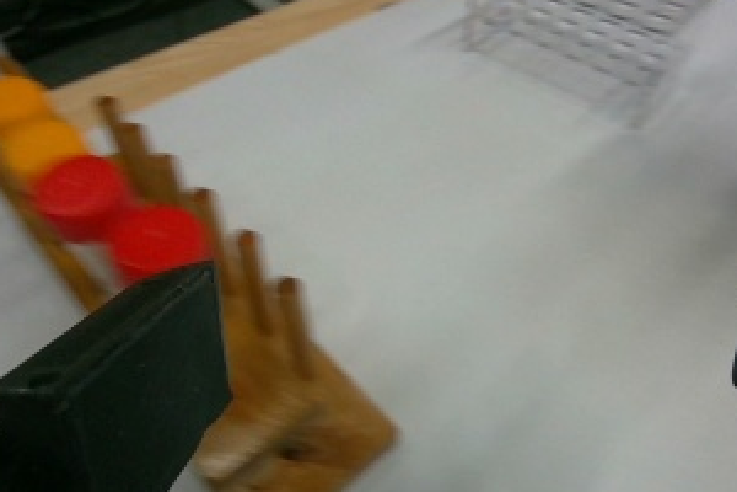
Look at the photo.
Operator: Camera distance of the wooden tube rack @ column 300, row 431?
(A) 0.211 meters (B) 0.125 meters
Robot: A
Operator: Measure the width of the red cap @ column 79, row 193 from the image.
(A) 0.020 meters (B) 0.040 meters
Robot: A
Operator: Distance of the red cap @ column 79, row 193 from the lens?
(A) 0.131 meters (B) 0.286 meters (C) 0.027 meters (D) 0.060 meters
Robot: A
